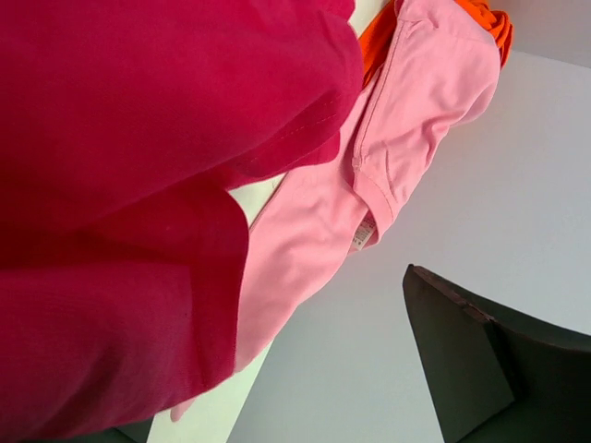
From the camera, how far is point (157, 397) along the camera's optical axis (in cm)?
11.5

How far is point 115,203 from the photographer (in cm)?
9.9

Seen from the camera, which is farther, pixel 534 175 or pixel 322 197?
pixel 534 175

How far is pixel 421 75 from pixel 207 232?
0.229 metres

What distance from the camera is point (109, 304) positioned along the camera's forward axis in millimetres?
86

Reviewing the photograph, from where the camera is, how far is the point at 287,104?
0.398 feet

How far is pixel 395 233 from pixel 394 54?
0.795 feet

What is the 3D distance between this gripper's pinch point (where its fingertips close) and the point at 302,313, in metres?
0.352

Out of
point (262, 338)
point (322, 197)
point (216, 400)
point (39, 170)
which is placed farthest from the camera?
point (216, 400)

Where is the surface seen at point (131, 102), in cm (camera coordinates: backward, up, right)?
(-9.0, 2.9, -4.0)

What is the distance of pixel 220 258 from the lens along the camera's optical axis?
0.467 feet

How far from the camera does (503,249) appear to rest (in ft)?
1.386

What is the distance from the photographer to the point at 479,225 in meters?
0.432

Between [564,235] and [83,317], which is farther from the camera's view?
[564,235]

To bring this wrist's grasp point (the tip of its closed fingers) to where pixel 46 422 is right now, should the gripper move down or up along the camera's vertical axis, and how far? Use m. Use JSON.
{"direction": "down", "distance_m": 0.018}

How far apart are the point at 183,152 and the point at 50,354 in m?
0.057

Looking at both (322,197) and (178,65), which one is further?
(322,197)

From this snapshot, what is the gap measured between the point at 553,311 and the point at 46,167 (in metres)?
0.486

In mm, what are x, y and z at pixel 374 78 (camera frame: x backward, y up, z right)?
(-284, 110, 64)

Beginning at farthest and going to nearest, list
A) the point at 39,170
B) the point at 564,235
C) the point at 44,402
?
the point at 564,235 > the point at 39,170 > the point at 44,402

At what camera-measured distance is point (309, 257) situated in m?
0.287

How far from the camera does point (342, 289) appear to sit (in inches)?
18.65

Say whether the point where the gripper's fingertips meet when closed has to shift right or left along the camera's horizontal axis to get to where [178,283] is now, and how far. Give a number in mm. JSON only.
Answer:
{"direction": "left", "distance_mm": 37}

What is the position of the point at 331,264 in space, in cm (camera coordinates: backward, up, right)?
(-31.1, -3.8, 3.4)

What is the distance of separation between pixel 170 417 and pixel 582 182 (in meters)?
0.474

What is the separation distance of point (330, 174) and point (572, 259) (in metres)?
0.310

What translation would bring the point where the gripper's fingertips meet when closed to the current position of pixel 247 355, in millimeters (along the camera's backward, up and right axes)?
(-84, -67, -29)
